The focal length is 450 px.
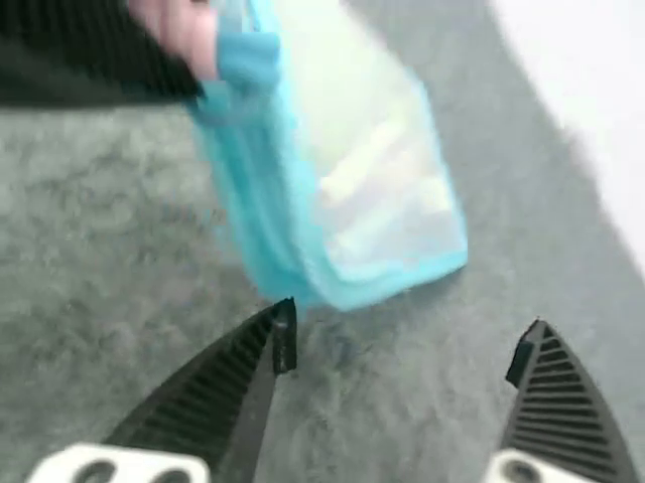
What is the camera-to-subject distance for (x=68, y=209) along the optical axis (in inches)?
7.75

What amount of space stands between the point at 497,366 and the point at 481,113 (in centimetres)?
21.5

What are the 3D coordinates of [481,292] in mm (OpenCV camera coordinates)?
(98, 33, 297)

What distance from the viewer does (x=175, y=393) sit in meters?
0.09

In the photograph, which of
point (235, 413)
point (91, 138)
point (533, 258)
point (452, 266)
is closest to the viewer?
point (235, 413)

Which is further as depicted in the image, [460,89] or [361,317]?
[460,89]

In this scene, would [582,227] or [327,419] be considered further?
[582,227]

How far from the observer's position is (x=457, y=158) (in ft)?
1.14

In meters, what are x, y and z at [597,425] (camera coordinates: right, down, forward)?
(0.049, 0.034, 0.083)

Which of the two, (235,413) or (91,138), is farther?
(91,138)

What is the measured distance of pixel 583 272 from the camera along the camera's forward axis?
360 millimetres

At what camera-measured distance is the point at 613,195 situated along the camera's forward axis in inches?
16.15

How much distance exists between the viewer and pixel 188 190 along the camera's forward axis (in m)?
0.22

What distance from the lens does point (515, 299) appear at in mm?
310

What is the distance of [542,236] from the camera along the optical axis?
14.07 inches

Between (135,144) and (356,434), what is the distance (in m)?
0.18

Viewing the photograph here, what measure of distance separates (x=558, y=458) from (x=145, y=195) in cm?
19.4

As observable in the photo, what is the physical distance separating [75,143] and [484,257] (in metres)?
0.25

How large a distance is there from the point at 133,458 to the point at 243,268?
0.507ft

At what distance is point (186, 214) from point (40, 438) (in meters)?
0.11

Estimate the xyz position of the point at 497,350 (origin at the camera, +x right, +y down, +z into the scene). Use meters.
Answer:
(0.102, 0.067, 0.282)

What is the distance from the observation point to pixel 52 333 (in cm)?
17.9

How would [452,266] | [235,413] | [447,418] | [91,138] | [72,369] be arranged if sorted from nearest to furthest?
[235,413] < [72,369] < [91,138] < [447,418] < [452,266]
